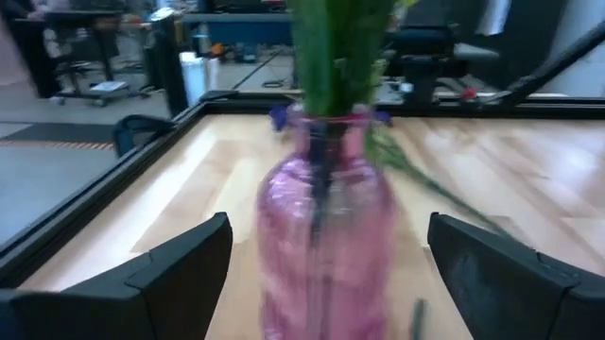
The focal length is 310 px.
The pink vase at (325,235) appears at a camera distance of 11 cm.
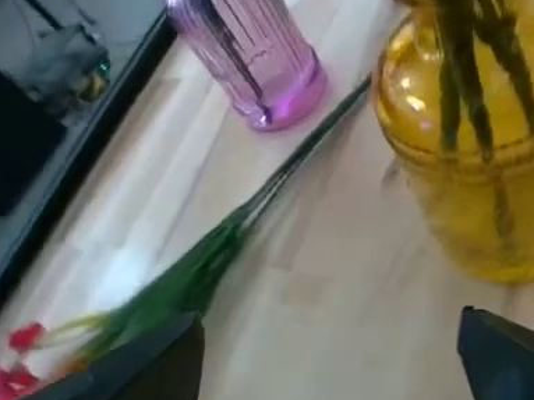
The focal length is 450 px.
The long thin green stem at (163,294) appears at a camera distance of 25 cm.
